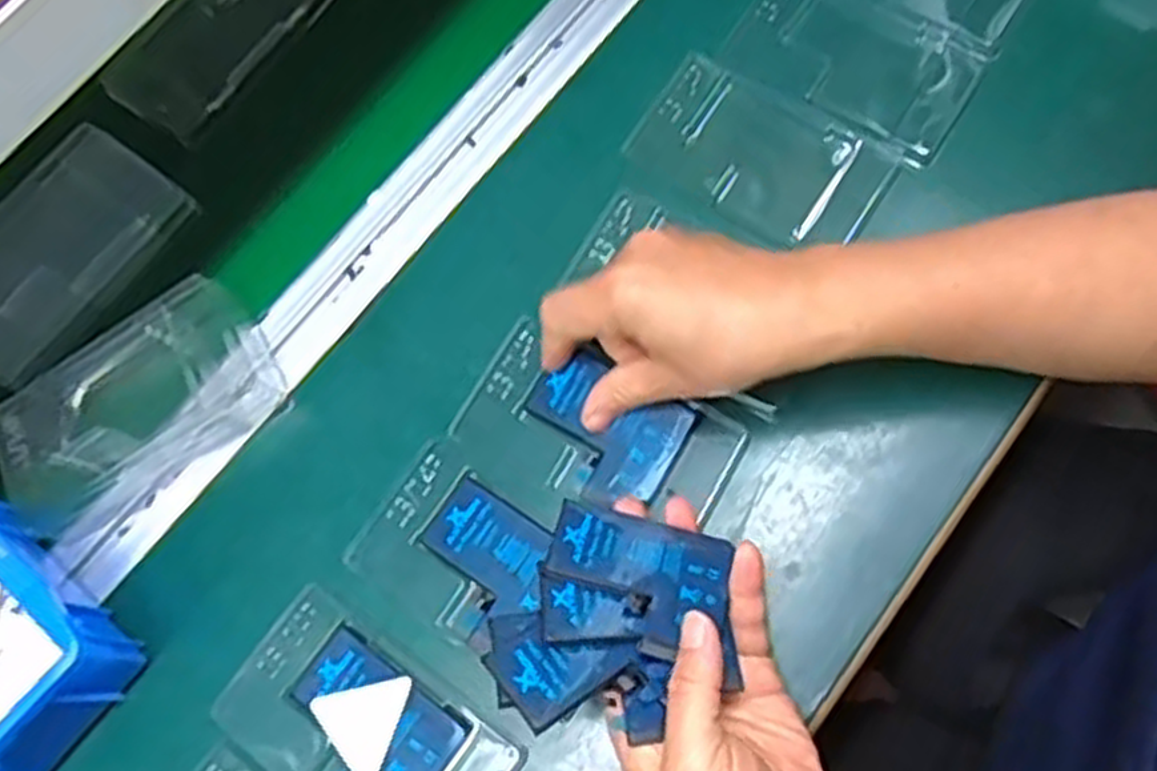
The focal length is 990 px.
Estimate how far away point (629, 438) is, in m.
0.47
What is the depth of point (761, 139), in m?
0.51
